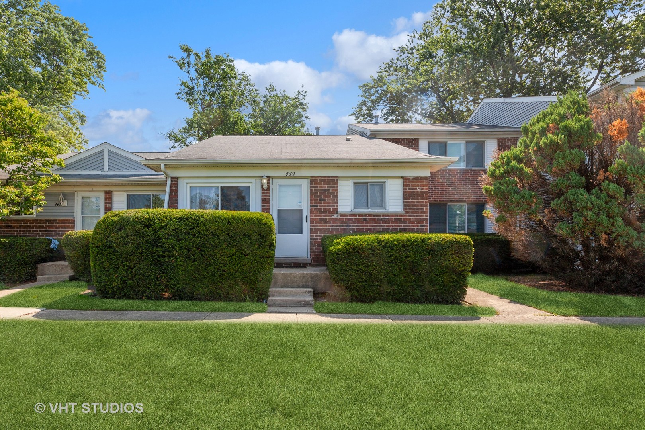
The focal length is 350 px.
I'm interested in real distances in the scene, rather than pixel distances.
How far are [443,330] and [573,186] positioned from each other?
525 centimetres

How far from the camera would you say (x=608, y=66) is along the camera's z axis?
2359cm

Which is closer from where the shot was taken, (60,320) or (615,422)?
(615,422)

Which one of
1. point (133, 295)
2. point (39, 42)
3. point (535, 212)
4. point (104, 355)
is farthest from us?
point (39, 42)

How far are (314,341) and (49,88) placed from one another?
84.2ft

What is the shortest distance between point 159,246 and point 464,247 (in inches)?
225

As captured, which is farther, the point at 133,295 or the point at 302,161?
the point at 302,161

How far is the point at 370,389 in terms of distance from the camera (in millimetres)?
3111

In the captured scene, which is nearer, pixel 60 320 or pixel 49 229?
pixel 60 320

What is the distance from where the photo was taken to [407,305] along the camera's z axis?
6301mm

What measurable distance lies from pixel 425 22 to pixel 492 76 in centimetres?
769

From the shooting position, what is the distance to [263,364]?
3580 mm

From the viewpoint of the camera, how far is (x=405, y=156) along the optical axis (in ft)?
29.0

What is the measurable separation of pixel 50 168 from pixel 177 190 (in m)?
4.96

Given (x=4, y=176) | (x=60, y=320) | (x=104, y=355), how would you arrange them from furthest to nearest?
(x=4, y=176) > (x=60, y=320) > (x=104, y=355)

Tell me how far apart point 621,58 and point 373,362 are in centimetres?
2951

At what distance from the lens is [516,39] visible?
80.1 ft

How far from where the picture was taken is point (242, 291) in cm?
655

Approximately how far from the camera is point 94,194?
37.6ft

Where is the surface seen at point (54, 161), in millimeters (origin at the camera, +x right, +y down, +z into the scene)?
(-7874, -1584, 10172)

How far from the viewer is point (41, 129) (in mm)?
10508

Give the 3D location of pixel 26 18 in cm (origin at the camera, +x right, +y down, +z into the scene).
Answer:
(-1699, -1129, 1986)

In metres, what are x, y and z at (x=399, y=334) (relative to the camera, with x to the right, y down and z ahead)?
(1.02, 1.58, 4.57)
